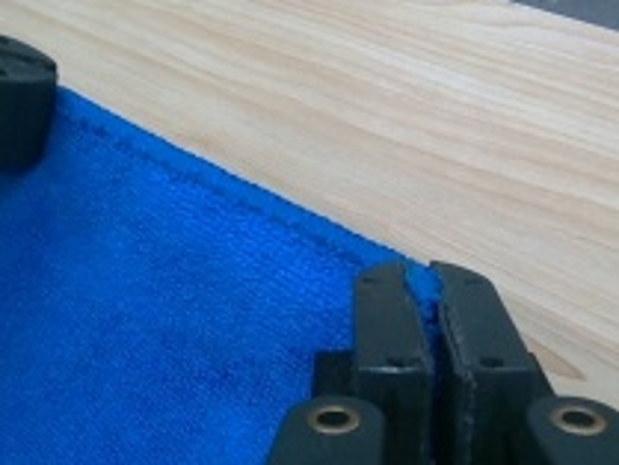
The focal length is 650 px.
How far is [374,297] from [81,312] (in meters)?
0.081

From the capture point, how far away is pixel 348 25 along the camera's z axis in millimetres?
341

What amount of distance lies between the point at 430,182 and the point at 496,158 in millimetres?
30

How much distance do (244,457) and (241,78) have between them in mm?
239

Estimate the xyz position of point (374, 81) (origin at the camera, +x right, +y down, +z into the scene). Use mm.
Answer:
(31, -71, 307)

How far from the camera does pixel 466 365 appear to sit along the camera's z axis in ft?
0.239

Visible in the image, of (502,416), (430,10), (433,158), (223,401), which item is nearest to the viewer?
(502,416)

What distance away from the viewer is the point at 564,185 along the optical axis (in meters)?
0.249

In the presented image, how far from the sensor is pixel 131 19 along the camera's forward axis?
369 mm

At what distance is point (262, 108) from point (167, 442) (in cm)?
20.1

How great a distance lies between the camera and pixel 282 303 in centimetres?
11.6

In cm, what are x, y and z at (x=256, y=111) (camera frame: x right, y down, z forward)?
(-2.4, -5.5, 30.3)

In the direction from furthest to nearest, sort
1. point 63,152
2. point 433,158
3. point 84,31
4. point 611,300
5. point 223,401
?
1. point 84,31
2. point 433,158
3. point 611,300
4. point 63,152
5. point 223,401

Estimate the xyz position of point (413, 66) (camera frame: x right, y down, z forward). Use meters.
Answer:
(0.050, -0.079, 0.312)

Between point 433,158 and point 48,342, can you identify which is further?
point 433,158

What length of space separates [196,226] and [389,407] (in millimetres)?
74

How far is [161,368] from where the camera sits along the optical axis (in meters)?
0.135

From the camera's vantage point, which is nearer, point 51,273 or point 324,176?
point 51,273

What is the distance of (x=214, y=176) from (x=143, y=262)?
0.024 m

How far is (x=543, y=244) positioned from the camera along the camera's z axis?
23.1 cm

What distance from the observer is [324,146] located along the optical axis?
0.281 meters

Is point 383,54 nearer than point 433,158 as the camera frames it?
No

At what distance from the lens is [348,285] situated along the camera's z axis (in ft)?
0.359
